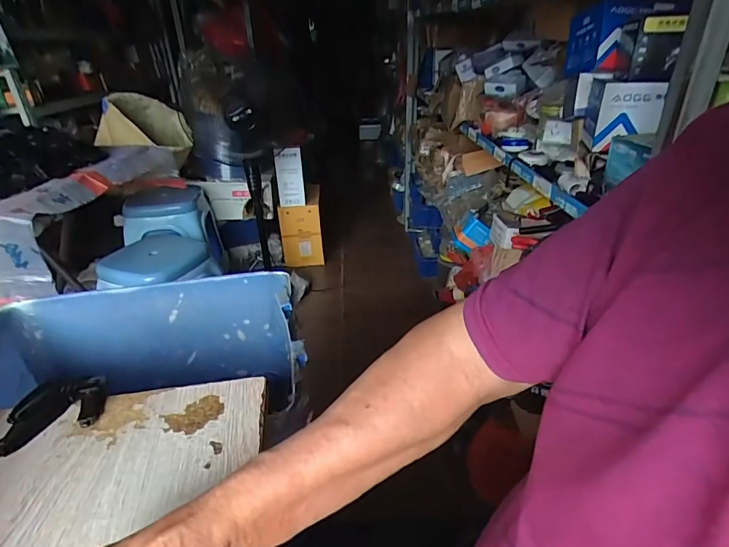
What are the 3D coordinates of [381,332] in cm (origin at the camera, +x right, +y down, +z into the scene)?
(7.4, 25.4, 186.8)

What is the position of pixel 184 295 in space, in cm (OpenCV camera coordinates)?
(-33.4, 4.0, 80.3)

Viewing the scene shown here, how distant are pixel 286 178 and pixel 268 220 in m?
0.222

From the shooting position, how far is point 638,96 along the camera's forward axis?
0.638m

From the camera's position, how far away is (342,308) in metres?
1.894

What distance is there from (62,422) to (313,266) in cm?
191.3

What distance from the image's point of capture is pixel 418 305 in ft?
6.893

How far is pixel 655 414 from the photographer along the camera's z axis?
20.3 cm

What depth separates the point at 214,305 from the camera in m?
0.823

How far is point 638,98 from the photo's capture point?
2.097 ft

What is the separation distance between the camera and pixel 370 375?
34.5cm

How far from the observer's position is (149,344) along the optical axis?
0.847m

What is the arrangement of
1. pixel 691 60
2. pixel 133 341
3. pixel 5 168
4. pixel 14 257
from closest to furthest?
pixel 691 60 < pixel 133 341 < pixel 14 257 < pixel 5 168

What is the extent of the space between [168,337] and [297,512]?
645 mm

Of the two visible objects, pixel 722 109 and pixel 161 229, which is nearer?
pixel 722 109

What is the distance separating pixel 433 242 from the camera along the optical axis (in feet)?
7.270

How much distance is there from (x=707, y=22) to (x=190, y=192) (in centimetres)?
179.8

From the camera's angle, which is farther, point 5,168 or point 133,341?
point 5,168

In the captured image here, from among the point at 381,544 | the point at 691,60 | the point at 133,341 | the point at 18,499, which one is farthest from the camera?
the point at 133,341

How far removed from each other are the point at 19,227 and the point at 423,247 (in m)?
1.727

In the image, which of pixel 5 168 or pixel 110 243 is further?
pixel 110 243

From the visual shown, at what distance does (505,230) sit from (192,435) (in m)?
0.831

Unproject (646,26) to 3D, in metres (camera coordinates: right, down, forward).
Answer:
(0.405, -0.354, 0.620)
